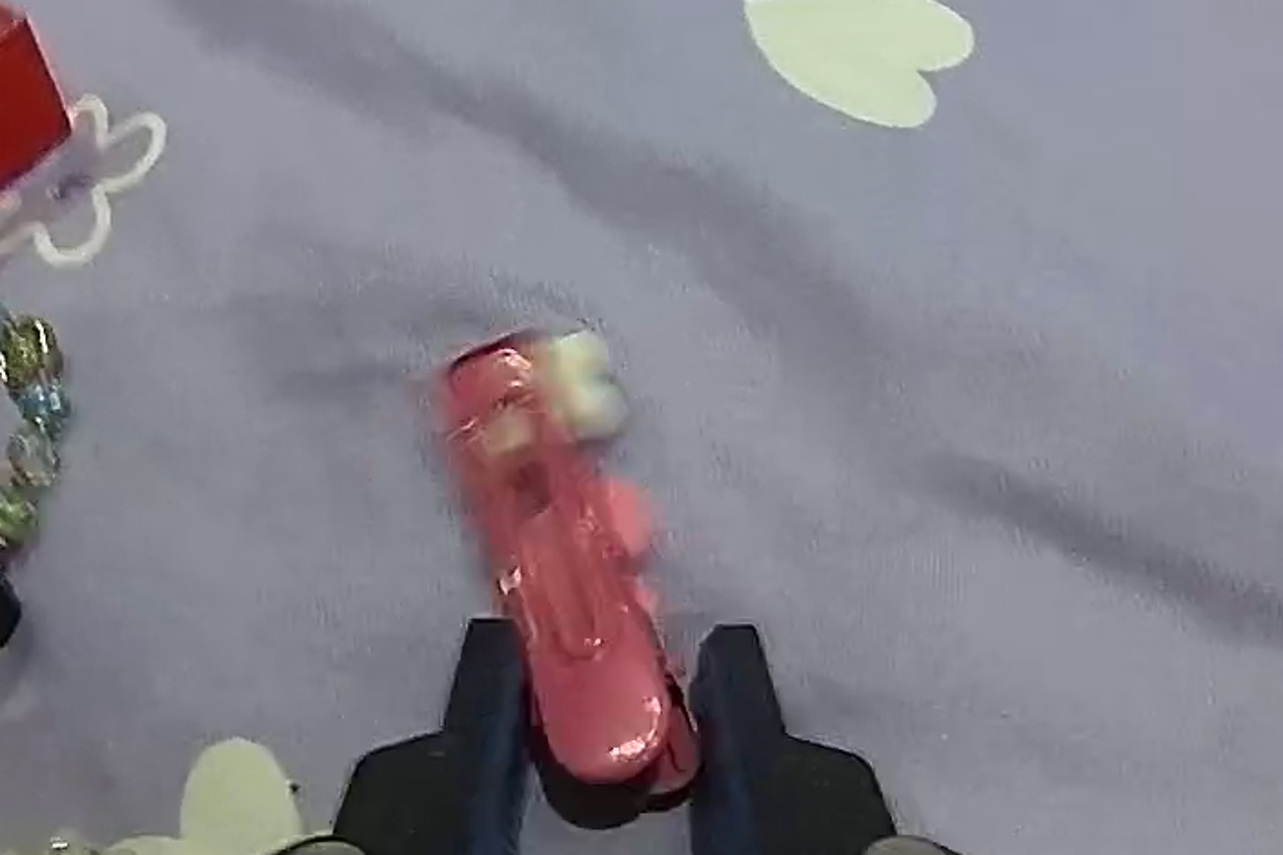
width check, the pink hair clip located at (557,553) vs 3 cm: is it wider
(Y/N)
N
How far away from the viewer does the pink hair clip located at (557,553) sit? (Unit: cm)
12
